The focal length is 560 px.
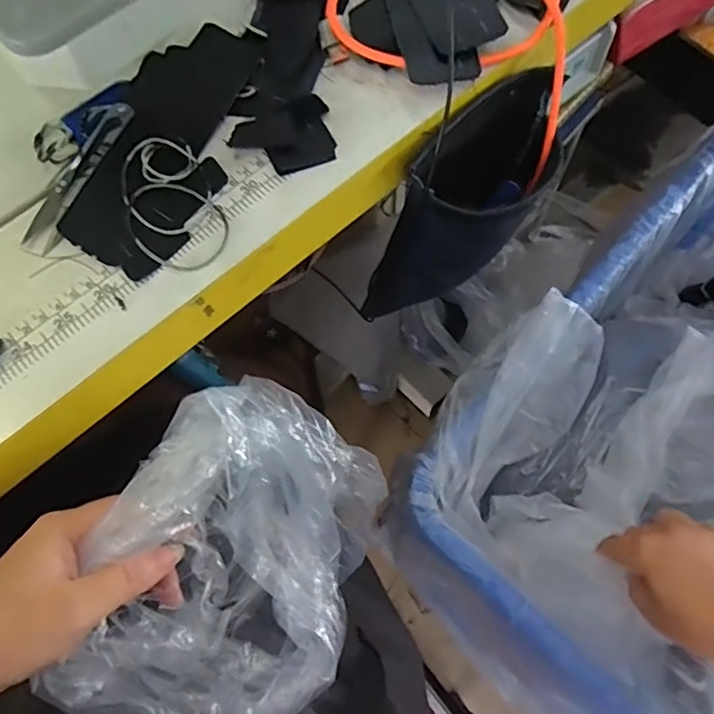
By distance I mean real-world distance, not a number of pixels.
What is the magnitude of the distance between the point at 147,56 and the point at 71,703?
0.379 metres

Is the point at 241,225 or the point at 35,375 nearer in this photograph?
the point at 35,375

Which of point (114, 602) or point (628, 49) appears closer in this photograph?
point (114, 602)

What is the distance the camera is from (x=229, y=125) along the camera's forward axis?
0.344 metres

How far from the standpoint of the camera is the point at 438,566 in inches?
20.76

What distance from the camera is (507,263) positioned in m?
0.825

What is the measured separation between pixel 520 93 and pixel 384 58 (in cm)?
10.3

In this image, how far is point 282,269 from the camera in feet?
1.128

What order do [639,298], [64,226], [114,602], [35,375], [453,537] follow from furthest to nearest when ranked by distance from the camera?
[639,298]
[453,537]
[64,226]
[35,375]
[114,602]

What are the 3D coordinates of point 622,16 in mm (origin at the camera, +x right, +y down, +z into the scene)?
(211, -270, 449)

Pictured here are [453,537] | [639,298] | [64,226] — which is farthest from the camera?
[639,298]

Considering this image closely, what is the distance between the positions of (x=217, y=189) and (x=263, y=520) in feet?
0.665

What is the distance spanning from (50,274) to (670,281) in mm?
734

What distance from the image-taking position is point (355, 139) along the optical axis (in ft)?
1.121

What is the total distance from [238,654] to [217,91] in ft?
1.124

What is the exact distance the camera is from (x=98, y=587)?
10.25 inches

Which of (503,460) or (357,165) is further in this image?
(503,460)

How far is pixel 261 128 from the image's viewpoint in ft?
1.127

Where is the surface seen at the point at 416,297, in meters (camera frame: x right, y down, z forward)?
(0.053, -0.053, 0.506)

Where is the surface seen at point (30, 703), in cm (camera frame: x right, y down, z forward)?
(-18.3, 19.5, 31.2)

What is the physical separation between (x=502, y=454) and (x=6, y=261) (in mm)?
407

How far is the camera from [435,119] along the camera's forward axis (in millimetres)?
348

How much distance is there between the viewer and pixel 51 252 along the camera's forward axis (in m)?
0.319
